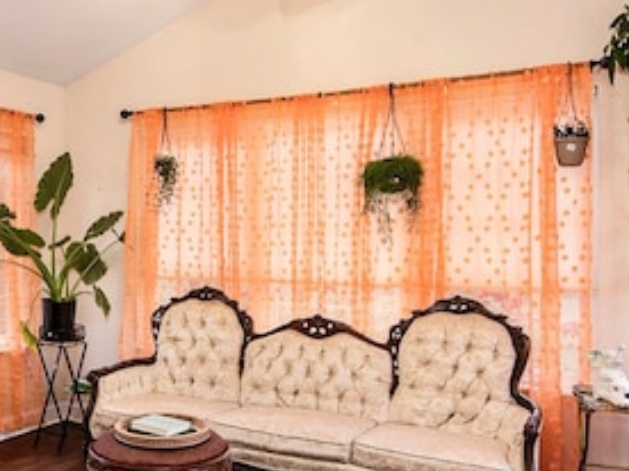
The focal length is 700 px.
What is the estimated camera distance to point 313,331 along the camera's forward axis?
4.49 m

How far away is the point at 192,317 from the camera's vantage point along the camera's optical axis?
4.68 metres

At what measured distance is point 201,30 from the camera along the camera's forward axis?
514 centimetres

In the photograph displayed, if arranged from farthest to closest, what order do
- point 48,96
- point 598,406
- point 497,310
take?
point 48,96 → point 497,310 → point 598,406

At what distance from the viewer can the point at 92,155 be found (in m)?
5.46

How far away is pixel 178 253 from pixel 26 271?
1208 mm

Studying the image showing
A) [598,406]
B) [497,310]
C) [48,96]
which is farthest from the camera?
[48,96]

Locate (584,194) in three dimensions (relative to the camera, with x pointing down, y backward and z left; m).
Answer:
(-0.22, -4.22, -1.42)

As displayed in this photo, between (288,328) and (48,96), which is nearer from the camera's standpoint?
(288,328)

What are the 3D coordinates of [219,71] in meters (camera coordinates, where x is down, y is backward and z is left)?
(-1.20, -5.09, 0.71)

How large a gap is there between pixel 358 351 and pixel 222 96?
81.5 inches

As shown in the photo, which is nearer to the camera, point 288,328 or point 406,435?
point 406,435

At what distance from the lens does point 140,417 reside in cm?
366

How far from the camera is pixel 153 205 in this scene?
5.16 m

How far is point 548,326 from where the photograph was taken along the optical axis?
4.22 meters

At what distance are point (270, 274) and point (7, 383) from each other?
2.13 metres

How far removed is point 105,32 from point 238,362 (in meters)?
2.58

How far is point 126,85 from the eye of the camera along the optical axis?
5361 millimetres

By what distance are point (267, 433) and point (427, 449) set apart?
33.0 inches

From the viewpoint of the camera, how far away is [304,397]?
437cm

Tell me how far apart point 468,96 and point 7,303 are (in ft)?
11.4

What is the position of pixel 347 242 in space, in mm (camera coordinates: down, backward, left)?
(46, -4678, -180)

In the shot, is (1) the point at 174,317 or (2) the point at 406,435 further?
(1) the point at 174,317
